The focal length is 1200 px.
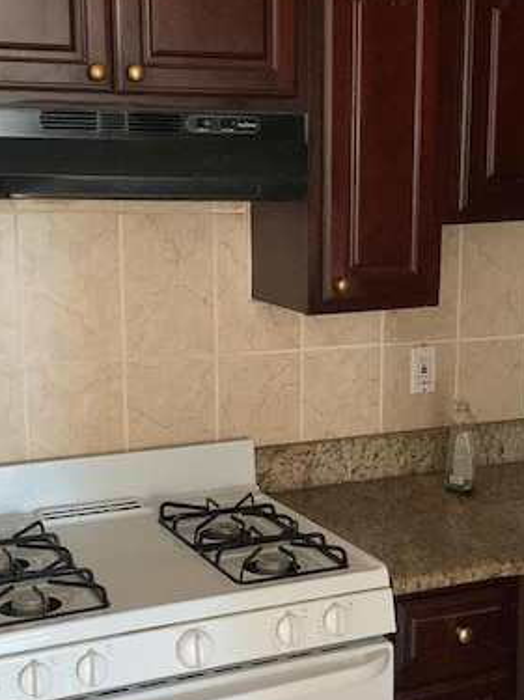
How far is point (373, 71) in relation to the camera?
2.37 metres

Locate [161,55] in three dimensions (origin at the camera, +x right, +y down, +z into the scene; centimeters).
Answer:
(-18, -53, 221)

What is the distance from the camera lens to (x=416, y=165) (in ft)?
7.99

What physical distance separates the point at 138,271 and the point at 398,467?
31.0 inches

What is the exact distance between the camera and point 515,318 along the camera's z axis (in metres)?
2.95

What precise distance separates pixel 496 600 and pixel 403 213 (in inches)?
31.1

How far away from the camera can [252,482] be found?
2679 millimetres

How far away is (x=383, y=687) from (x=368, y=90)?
44.7 inches

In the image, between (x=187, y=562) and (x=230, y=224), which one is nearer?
(x=187, y=562)

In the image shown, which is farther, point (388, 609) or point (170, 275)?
point (170, 275)

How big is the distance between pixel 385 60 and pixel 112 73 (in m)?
0.55

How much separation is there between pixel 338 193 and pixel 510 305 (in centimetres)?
76

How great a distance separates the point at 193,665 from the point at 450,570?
541 mm

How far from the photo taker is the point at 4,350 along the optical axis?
2.47m

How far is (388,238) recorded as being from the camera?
244cm

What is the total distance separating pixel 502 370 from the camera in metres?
2.95

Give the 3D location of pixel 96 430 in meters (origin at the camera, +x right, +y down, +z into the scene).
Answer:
(-0.35, 0.17, 2.57)

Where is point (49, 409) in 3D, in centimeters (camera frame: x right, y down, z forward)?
(-44, 13, 252)

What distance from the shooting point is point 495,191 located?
8.39 ft

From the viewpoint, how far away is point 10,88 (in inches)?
83.4

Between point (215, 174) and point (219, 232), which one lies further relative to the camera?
point (219, 232)
